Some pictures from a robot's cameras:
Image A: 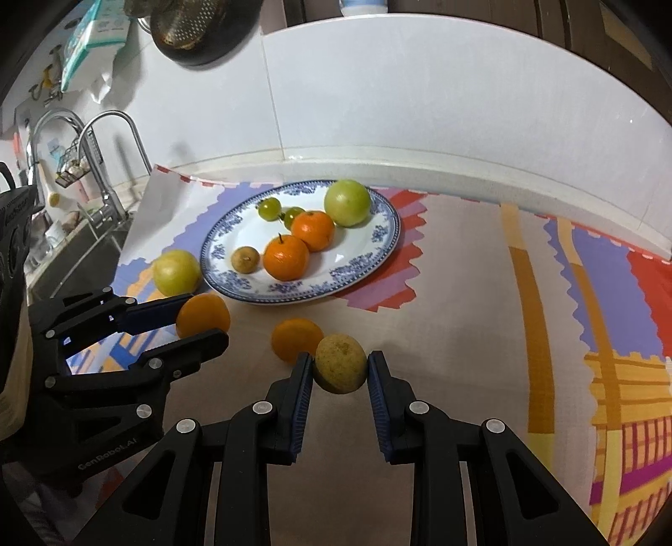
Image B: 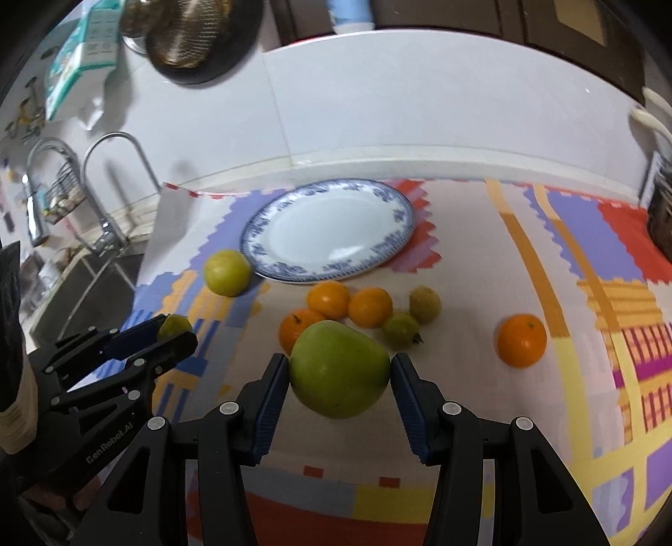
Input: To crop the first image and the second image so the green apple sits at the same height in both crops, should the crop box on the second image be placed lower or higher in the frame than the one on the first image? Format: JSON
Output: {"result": "lower"}
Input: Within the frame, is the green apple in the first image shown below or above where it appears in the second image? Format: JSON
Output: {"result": "above"}
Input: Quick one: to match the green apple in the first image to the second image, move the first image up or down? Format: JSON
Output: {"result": "down"}
